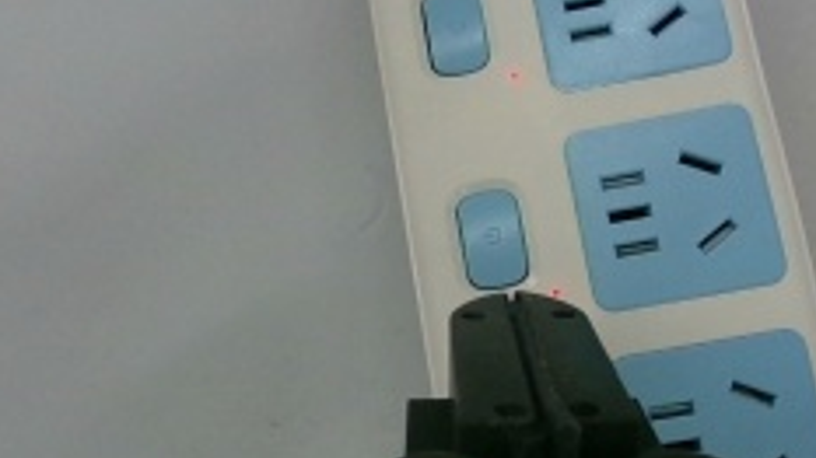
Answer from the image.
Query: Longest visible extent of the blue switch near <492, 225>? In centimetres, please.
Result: 1.8 centimeters.
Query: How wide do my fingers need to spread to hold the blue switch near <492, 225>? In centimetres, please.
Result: 1.0 centimeters.
